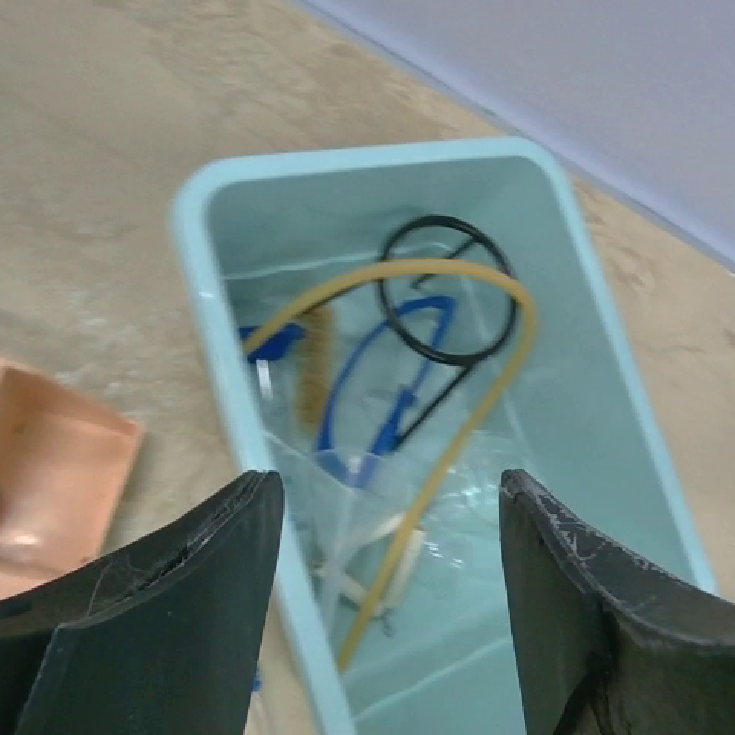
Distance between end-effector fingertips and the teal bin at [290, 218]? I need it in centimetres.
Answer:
About 22.1 cm.
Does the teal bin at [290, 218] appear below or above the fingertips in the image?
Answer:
Above.
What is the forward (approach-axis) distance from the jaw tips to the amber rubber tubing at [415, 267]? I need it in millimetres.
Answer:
About 170 mm.
